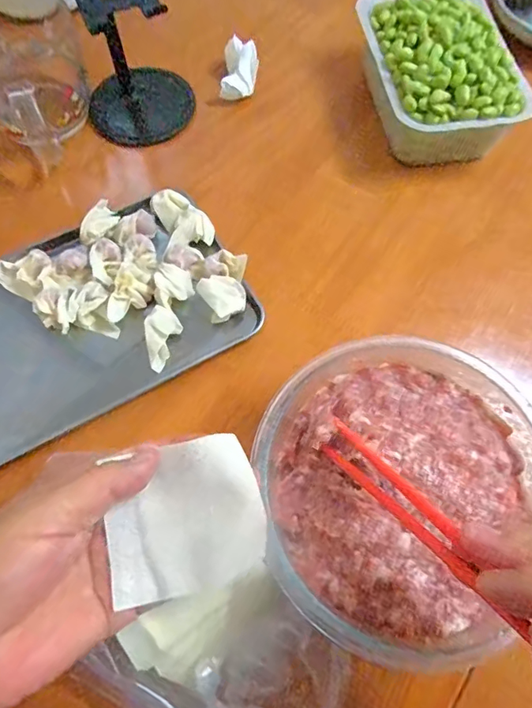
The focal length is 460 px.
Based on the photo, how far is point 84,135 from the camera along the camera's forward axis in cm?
42.2

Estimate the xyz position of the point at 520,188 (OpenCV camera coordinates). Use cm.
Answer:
(22.8, -14.9, 41.7)

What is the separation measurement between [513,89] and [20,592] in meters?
0.474

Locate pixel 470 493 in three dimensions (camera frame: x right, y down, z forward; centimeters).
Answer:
(11.2, 7.6, 25.5)

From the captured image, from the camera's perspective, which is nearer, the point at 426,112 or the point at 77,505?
the point at 77,505

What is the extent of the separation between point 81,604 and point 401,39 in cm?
47.2

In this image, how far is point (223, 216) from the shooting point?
39.5 centimetres

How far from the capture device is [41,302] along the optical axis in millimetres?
333

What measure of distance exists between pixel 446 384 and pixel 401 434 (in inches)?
1.85

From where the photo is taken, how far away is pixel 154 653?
0.807ft

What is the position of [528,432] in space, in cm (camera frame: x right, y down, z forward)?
(15.0, 4.5, 26.5)

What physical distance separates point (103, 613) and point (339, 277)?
278 millimetres

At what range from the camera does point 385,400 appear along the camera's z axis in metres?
0.281

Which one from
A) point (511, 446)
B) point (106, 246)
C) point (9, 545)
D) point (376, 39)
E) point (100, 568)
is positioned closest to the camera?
point (9, 545)

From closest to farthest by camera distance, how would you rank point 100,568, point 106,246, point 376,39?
1. point 100,568
2. point 106,246
3. point 376,39

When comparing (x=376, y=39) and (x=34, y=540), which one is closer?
(x=34, y=540)

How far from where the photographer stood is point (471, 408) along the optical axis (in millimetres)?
279

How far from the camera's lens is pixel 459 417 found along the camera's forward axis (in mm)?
275

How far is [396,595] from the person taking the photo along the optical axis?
0.234 metres

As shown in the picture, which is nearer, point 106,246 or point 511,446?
point 511,446

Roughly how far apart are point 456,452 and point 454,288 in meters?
0.165

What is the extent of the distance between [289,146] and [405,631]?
392mm

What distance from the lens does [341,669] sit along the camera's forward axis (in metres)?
0.258
